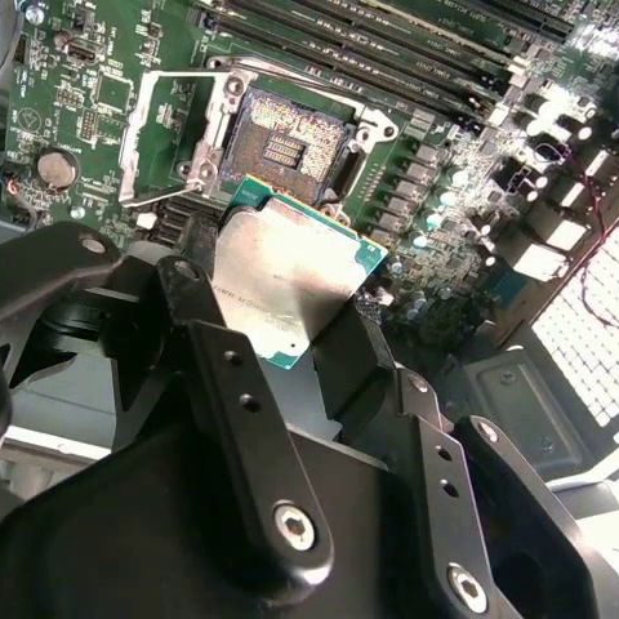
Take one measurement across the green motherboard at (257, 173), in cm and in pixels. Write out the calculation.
Real span ≈ 30.0 cm
Edges: (0, 173), (565, 173)
Span in the image = 565 - 0 = 565 px
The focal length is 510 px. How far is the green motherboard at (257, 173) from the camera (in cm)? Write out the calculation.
Depth = focal length * real span / span in the image = 510 * 30.0 / 565 = 27.1 cm
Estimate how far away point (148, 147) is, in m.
0.275
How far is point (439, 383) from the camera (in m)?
0.308
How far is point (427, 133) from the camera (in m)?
0.266
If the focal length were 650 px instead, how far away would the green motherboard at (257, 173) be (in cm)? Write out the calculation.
Depth = focal length * real span / span in the image = 650 * 30.0 / 565 = 34.5 cm
